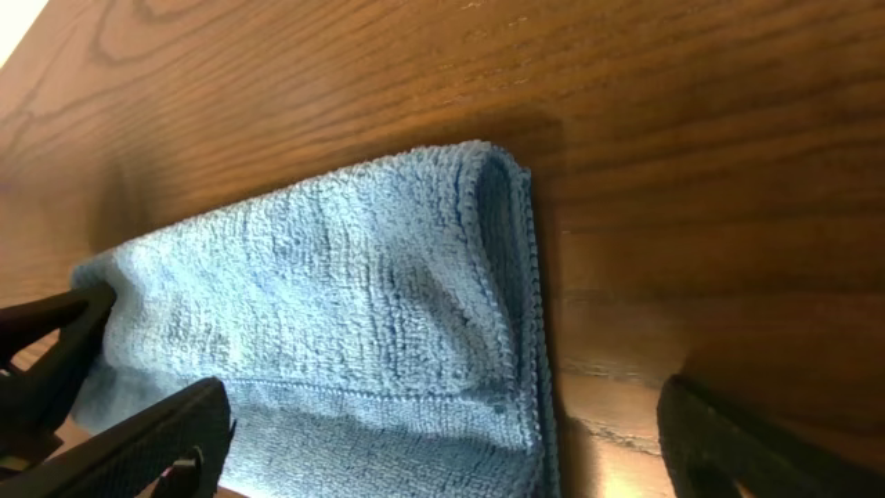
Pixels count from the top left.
Does reaching the cloth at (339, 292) mean moving the hand left or right? -> left
please estimate depth for the cloth -> about 14 cm
